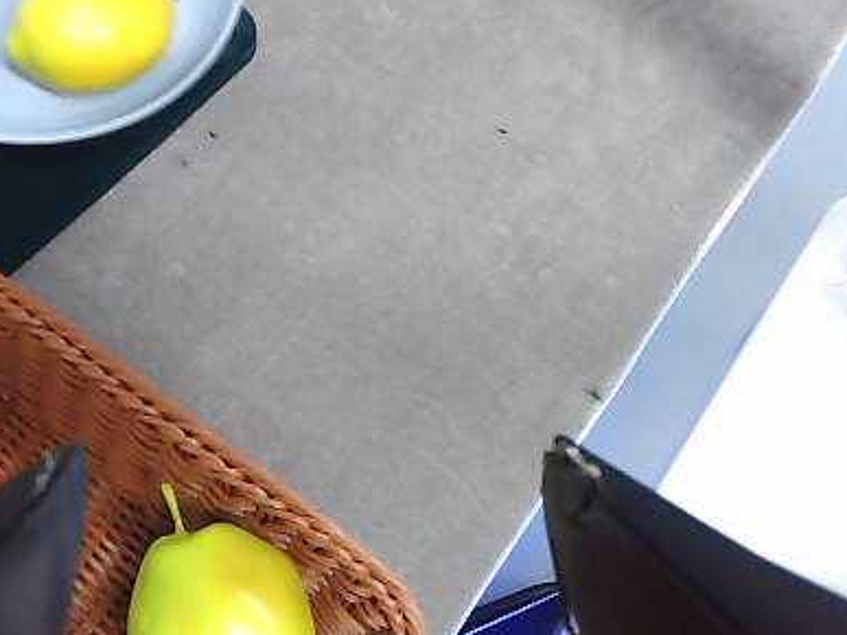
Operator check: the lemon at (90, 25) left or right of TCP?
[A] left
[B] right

A

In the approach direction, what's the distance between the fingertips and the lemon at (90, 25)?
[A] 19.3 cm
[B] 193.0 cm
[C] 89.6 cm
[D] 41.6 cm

D

